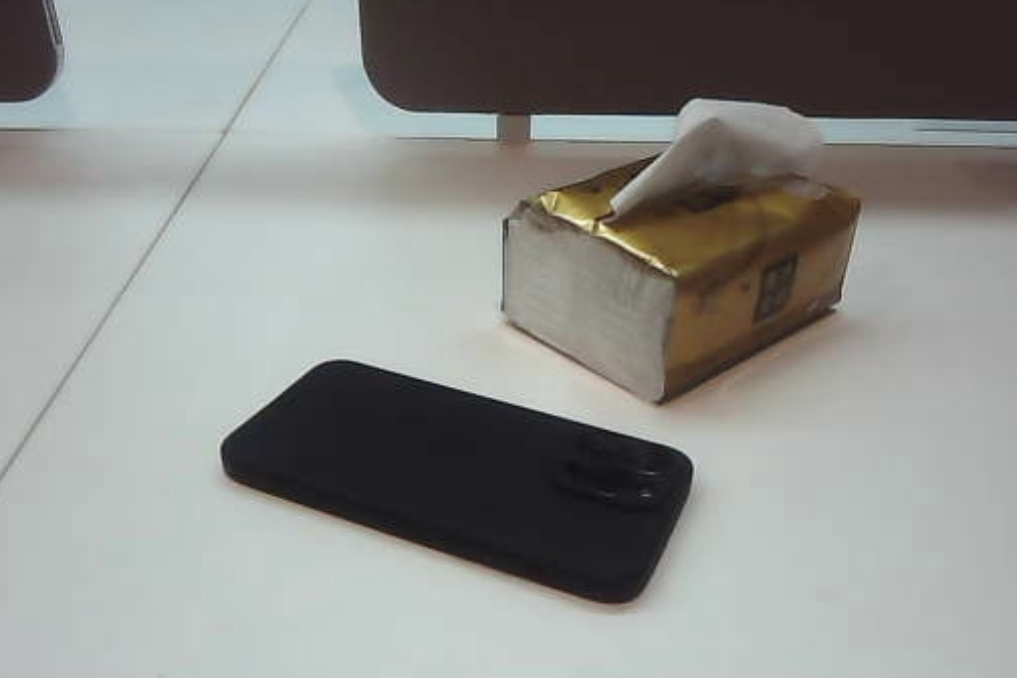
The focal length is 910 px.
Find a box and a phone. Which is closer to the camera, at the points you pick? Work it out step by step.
Box: at (660, 295), depth: about 35.1 cm
Phone: at (543, 497), depth: about 31.2 cm
Depths: 31.2 < 35.1
Closer to the camera: phone
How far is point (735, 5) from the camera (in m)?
0.585
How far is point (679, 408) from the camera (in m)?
0.378
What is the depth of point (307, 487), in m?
0.317
